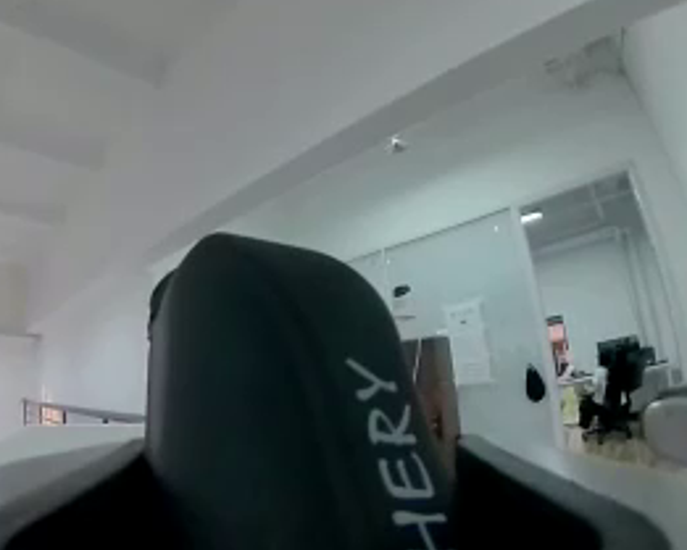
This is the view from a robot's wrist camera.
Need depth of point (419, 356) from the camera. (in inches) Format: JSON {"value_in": 51.0}
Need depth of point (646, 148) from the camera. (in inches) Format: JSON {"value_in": 96.8}
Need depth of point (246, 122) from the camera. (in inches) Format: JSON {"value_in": 80.5}
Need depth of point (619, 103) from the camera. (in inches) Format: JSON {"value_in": 102.3}
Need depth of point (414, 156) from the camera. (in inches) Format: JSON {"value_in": 143.9}
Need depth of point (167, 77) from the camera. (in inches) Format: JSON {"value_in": 112.6}
